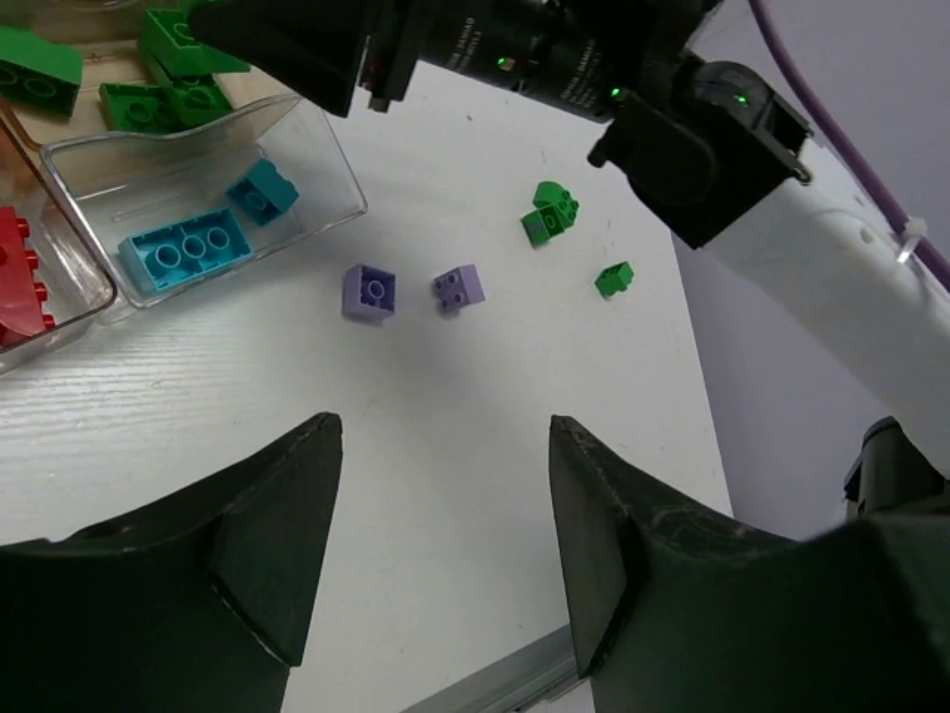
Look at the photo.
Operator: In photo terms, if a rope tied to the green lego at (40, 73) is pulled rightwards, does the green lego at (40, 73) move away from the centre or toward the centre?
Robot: Toward the centre.
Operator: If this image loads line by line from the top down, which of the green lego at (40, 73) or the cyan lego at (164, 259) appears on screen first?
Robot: The green lego.
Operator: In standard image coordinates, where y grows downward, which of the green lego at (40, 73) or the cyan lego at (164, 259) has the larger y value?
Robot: The cyan lego.
